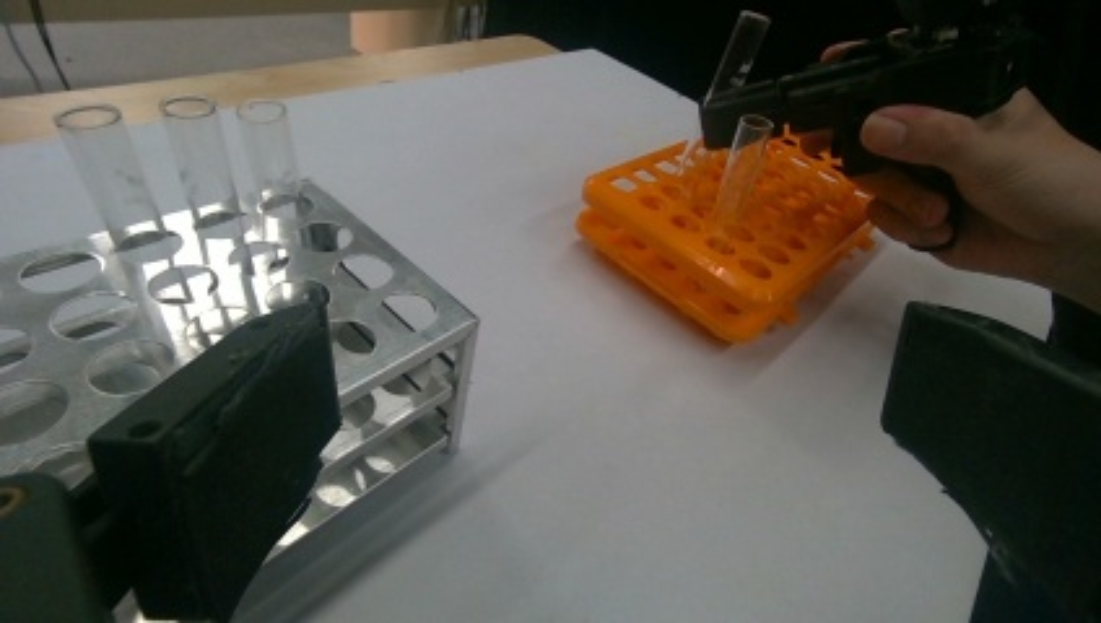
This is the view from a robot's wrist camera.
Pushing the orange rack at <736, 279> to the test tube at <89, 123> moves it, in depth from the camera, closer
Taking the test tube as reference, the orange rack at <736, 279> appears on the right side in the photo.
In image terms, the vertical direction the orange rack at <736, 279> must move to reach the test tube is up.
